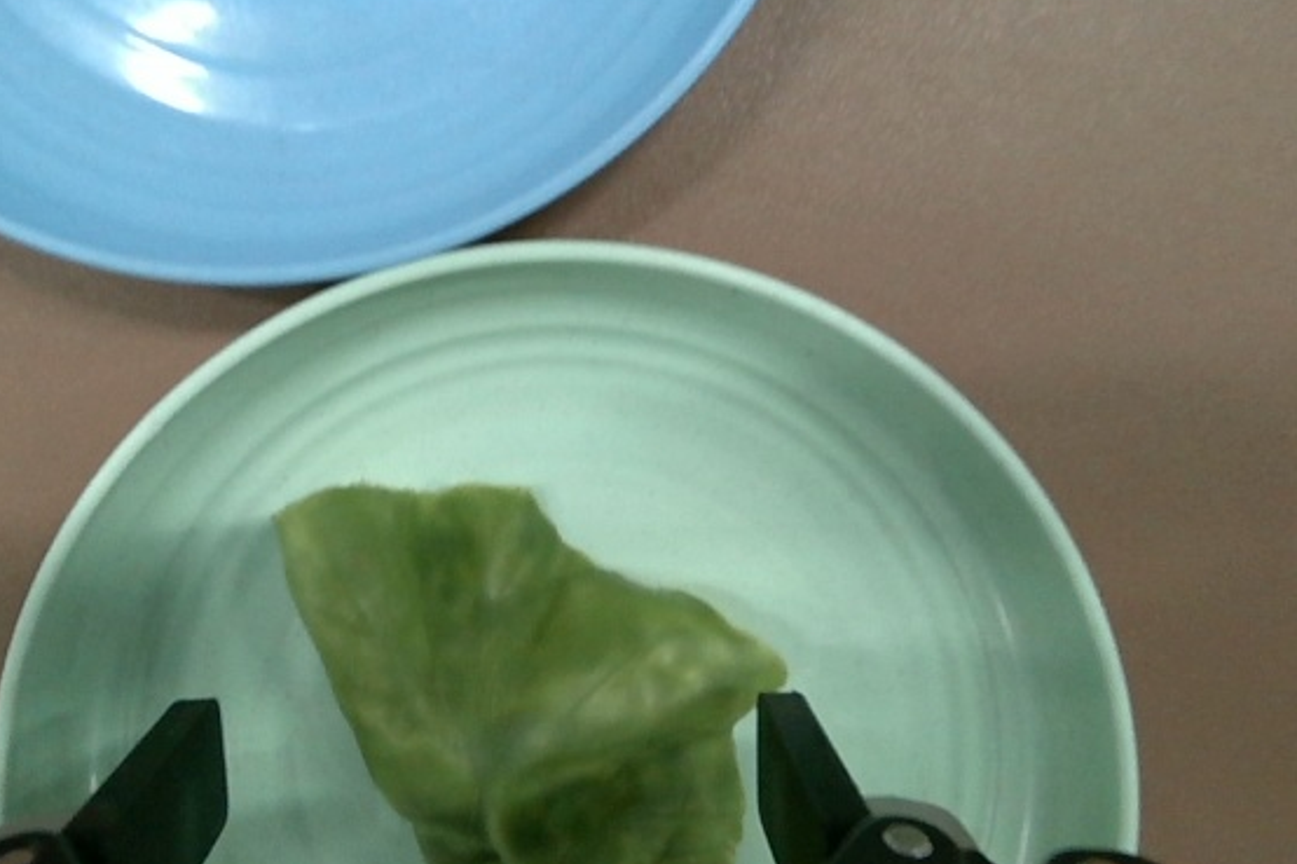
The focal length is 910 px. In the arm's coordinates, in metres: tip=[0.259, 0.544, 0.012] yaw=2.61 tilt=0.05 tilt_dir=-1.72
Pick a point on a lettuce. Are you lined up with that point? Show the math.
Lettuce: pixel (539, 703)
Where the gripper would land: (493, 708)
Error right in the picture ≈ 0.008 m
Error up in the picture ≈ 0.004 m
Picture right, in the arm's axes = (cos(yaw), sin(yaw)) = (cos(2.61), sin(2.61)) = (-0.862, 0.507)
Picture up, in the arm's axes = (-sin(yaw), cos(yaw)) = (-0.507, -0.862)
Move = error right · picture right + error up · picture up = 0.008 · (-0.862, 0.507) + 0.004 · (-0.507, -0.862) = (-0.009, 0.001) m
Goal = tip + move = (0.259, 0.544) + (-0.009, 0.001) = (0.250, 0.545) m
Length of the move = √((-0.009)² + 0.001²) = 0.009 m
Lined up (within 0.02 m)? 0.009 < 0.02, so yes
